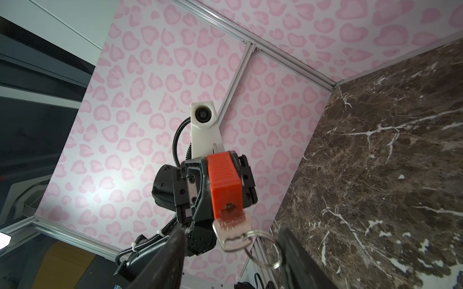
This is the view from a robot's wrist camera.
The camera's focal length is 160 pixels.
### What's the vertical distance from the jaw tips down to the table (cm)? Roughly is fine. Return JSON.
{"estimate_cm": 34}

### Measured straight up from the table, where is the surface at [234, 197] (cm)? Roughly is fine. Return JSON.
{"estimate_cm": 34}

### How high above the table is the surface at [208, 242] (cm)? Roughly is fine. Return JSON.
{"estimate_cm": 30}

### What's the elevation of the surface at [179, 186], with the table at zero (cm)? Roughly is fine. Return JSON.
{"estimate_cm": 38}

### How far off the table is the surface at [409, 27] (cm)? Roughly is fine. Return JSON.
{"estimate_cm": 5}

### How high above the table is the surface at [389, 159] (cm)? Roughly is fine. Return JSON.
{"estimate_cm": 0}

